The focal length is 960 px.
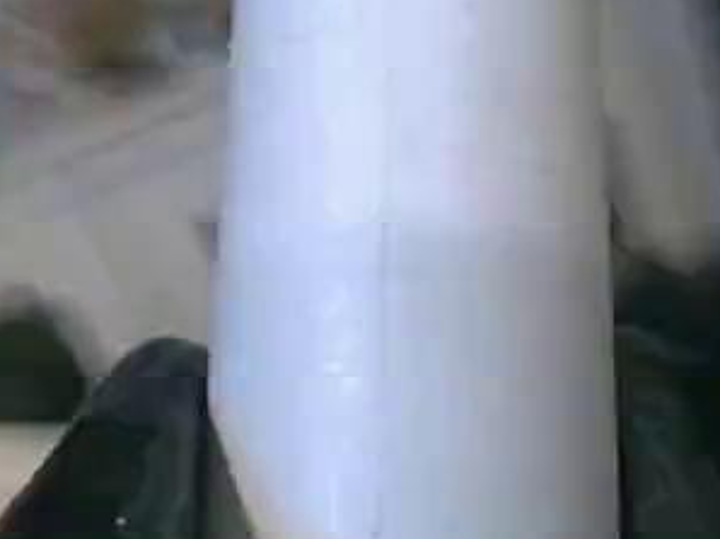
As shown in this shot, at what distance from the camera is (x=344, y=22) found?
94mm

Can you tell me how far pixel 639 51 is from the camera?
1.640 ft

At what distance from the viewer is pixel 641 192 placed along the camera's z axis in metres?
0.523

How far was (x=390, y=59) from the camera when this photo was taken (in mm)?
92

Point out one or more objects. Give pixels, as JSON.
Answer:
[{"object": "white leg", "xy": [424, 322]}]
